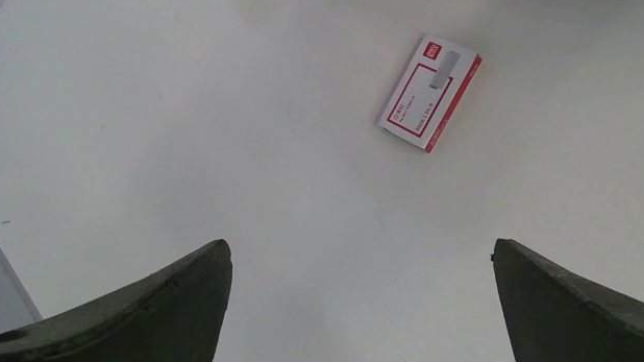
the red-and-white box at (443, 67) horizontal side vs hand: right
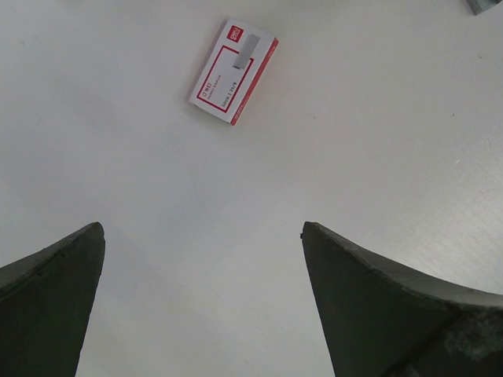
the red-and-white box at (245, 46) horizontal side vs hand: right
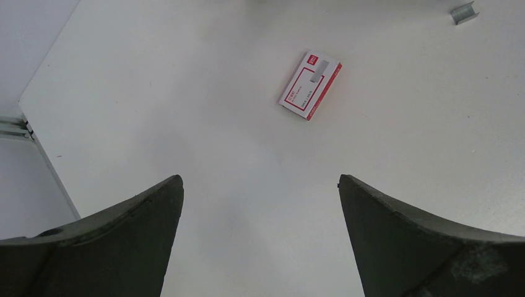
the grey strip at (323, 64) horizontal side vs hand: right
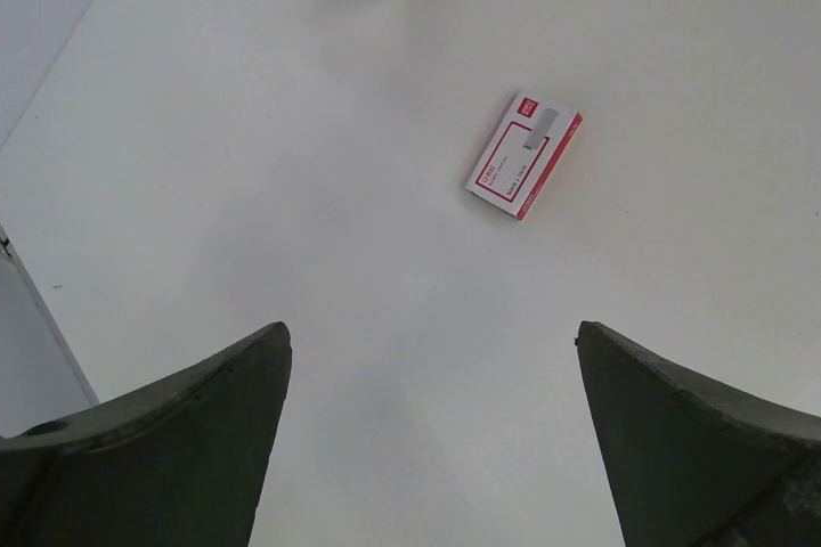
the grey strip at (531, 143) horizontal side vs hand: right
